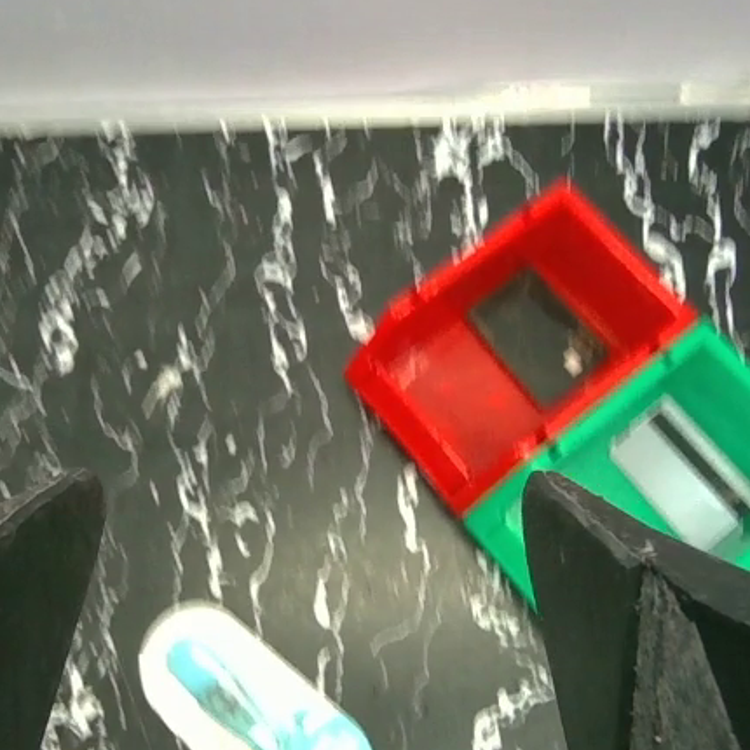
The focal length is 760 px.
**Question:** If the black card near <541, 332> were removed, would the number of items to the left of the gripper, from the camera's view, go down?
**Answer:** No.

**Question:** Is it untrue that the black card near <541, 332> is not left of the pale grey-white card near <689, 477>?
**Answer:** Yes.

**Question:** Which side should I shove the white-and-blue oval case near <252, 722> from, right or left, so it slides out of the frame across the more distant side edge?
**Answer:** Left.

**Question:** If a loop walks image rows from top to bottom, which of the pale grey-white card near <689, 477> or the black card near <541, 332> does it hit last?
**Answer:** The pale grey-white card.

